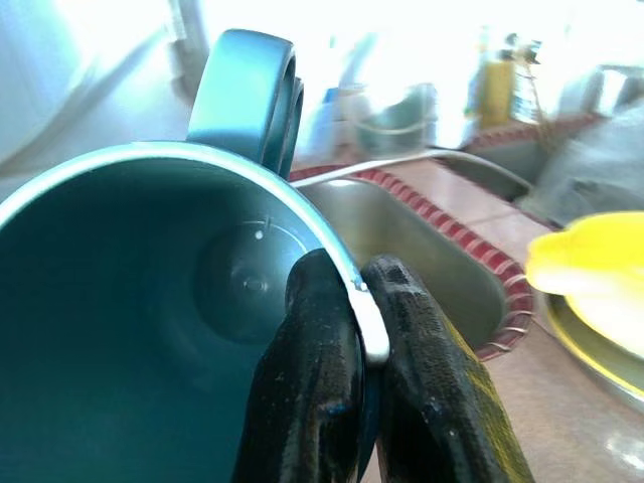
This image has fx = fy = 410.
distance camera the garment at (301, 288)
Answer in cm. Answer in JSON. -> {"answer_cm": null}
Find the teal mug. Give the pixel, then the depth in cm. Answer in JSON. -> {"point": [151, 302], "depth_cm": 12.9}
